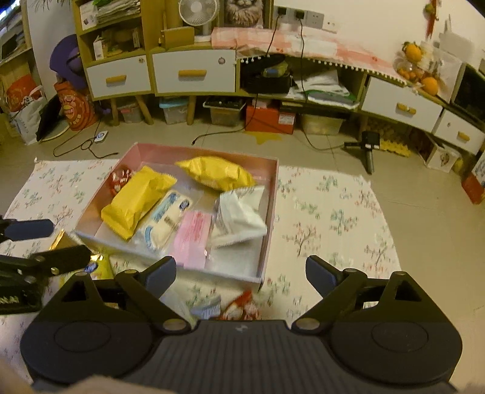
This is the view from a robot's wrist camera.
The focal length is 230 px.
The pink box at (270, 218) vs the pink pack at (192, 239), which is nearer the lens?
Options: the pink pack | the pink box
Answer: the pink pack
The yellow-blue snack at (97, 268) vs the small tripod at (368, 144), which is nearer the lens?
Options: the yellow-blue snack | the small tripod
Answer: the yellow-blue snack
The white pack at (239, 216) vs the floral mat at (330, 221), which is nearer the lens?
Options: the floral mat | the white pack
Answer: the white pack
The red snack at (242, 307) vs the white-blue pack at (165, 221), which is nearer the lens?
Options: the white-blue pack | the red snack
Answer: the red snack
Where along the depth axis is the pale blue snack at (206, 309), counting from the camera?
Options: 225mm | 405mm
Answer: 225mm
